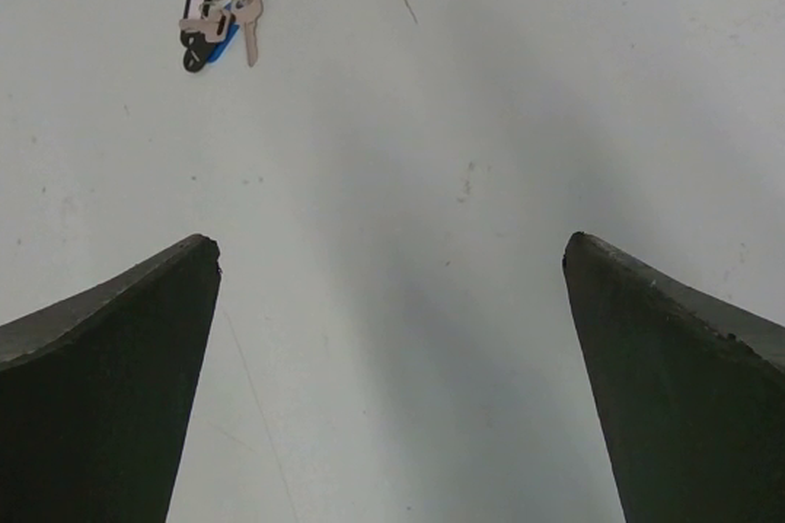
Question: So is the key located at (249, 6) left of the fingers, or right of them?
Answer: left

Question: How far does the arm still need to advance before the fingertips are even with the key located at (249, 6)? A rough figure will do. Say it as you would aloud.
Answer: twenty-eight centimetres

